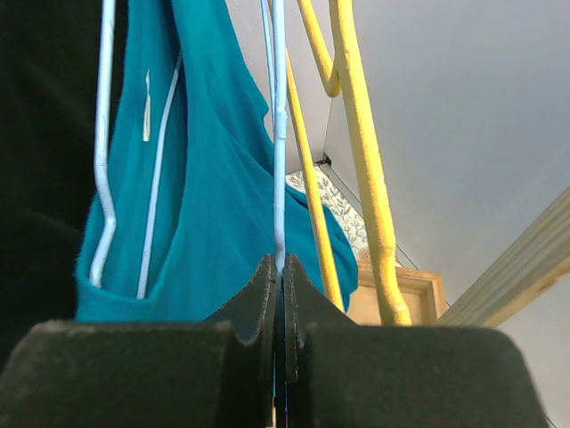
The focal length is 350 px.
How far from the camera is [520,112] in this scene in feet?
1.259

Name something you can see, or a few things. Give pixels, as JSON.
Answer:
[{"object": "pale-blue hanger", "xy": [279, 152]}, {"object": "teal t-shirt", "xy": [214, 214]}, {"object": "black shirt", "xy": [36, 178]}]

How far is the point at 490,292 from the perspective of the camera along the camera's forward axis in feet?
1.094

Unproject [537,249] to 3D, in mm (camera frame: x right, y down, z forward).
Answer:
(204, 25, 280)

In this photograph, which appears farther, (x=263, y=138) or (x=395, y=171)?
(x=395, y=171)

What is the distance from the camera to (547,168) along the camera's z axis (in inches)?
14.88

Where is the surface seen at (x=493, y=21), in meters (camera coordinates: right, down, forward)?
(0.229, -0.216, 0.380)

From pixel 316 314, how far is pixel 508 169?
43.0 centimetres

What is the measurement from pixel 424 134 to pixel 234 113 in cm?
29.6

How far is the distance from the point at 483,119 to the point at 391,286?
16.08 inches

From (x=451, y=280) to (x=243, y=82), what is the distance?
0.432 meters

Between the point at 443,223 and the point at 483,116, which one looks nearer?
the point at 483,116

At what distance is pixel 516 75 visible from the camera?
377 mm

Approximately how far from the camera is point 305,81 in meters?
0.633

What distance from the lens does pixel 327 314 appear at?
8.4 centimetres

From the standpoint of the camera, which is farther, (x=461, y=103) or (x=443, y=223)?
(x=443, y=223)

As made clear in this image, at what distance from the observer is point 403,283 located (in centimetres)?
53.9

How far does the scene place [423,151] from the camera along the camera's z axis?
0.524m
